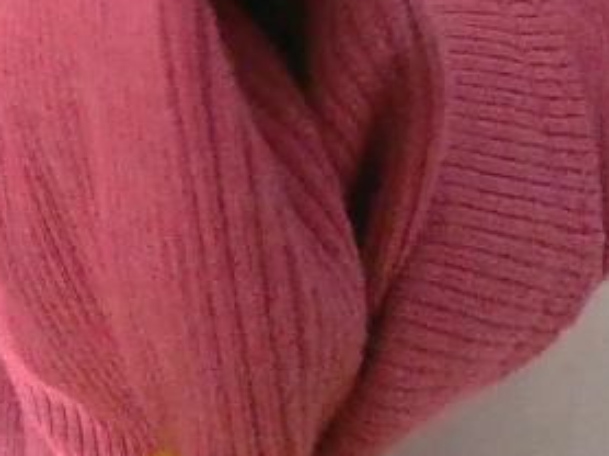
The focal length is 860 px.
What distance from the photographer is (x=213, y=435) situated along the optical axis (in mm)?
63

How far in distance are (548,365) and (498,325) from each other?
0.372 feet

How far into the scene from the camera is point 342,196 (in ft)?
0.230

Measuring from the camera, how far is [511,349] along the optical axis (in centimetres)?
8.1

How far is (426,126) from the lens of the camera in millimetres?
69

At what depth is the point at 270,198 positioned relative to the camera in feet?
0.202

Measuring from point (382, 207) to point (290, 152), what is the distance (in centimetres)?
1.1

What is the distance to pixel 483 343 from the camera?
78 millimetres

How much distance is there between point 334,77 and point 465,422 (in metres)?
0.138

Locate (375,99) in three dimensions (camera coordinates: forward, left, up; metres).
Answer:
(0.068, -0.006, 0.010)

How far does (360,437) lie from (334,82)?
0.030 meters

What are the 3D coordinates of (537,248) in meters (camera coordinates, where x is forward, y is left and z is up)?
(0.078, -0.021, -0.002)

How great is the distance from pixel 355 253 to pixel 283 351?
0.42 inches

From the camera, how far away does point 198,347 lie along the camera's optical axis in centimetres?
6.1

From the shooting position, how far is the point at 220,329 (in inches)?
2.41

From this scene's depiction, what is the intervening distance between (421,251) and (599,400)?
0.124 m

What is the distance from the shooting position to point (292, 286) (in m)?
0.062

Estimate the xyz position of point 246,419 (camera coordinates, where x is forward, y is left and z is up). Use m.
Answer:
(0.063, 0.004, -0.014)
